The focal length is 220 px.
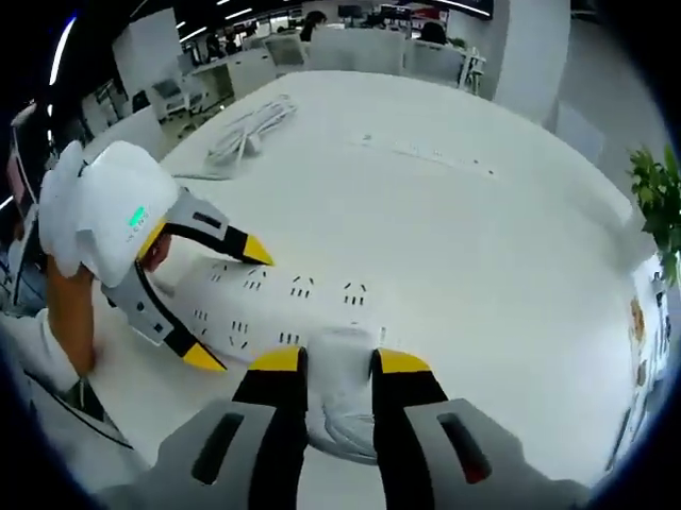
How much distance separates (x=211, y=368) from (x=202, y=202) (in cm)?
14.3

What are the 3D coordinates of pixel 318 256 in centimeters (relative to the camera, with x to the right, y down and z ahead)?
(-2.2, 0.3, 23.8)

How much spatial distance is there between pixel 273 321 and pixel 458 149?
1.365 ft

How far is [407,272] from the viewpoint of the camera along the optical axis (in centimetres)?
22.4

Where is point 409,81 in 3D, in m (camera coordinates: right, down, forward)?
(0.256, -0.638, 0.621)

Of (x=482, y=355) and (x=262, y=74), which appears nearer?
(x=482, y=355)

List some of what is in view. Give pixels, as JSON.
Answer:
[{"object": "white charger", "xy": [343, 388]}]

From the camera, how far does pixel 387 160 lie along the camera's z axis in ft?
1.066

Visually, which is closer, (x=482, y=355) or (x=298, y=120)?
(x=482, y=355)

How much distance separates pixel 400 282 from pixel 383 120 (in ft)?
1.193

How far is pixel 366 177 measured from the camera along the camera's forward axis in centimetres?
30.3

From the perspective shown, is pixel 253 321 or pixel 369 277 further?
pixel 369 277

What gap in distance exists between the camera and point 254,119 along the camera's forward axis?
0.353 meters

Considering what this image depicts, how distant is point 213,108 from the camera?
7.459ft

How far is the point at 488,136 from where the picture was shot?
1.296ft

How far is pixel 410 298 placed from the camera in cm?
21.0

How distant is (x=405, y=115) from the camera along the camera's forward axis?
42.6cm

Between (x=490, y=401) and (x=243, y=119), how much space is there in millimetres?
569
